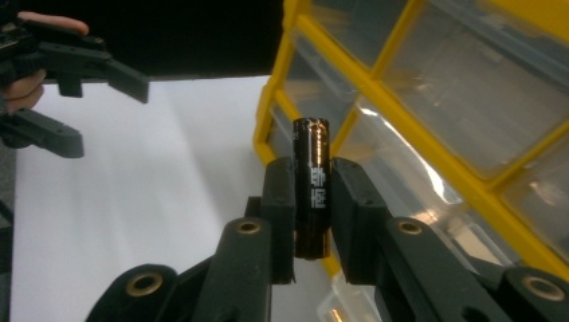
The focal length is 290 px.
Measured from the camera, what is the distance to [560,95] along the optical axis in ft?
0.487

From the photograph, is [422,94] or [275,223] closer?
[275,223]

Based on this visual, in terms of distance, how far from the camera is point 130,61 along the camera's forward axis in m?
0.473

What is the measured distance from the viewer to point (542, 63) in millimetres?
148

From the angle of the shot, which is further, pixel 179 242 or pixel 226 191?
pixel 226 191

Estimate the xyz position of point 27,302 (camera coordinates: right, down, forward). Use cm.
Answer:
(-22.4, 12.4, 25.4)

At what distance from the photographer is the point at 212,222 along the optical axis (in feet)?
1.162

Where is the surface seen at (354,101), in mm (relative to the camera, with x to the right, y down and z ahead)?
(62, -52, 253)

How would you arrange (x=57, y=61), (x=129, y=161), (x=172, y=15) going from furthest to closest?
(x=172, y=15)
(x=129, y=161)
(x=57, y=61)

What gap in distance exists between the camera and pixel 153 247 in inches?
12.37

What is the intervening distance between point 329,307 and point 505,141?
0.487 ft

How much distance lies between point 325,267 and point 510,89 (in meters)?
0.258

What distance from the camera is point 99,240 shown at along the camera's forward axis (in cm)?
30.4

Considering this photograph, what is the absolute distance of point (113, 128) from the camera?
40.9 cm

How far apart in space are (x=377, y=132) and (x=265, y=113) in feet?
0.623

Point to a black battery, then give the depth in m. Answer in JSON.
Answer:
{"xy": [312, 181], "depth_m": 0.094}

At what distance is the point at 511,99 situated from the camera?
0.166 meters

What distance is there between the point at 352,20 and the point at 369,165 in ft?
0.433
